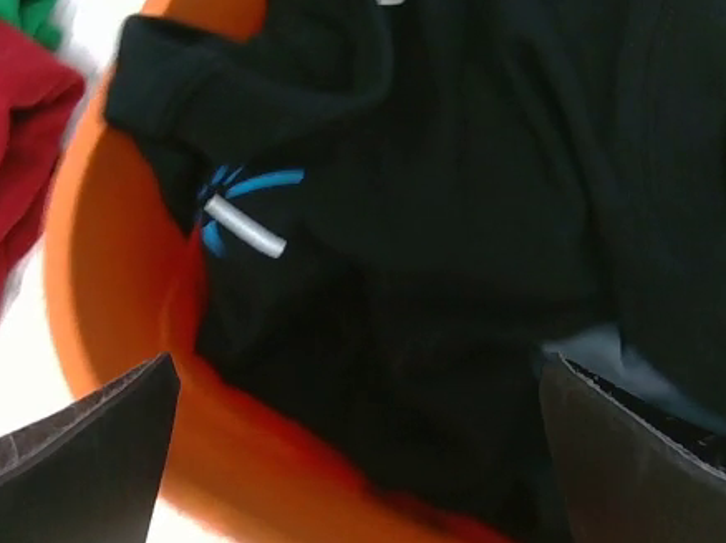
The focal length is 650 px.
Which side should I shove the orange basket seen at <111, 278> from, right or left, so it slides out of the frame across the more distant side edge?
Left
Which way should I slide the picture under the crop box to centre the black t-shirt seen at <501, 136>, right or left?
Left
